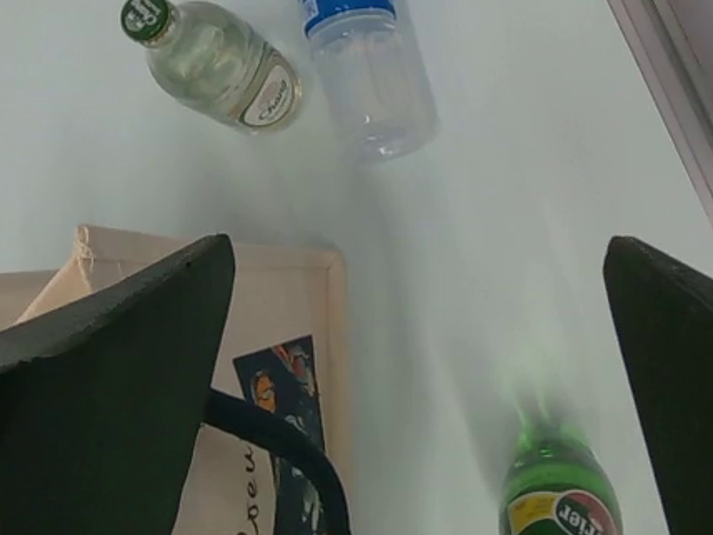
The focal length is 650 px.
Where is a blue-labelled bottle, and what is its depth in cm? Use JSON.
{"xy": [357, 20], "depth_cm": 43.6}
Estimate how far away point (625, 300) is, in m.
0.137
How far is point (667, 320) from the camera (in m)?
0.114
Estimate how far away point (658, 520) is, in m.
0.404
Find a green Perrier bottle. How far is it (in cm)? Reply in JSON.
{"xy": [563, 522], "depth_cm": 30.5}
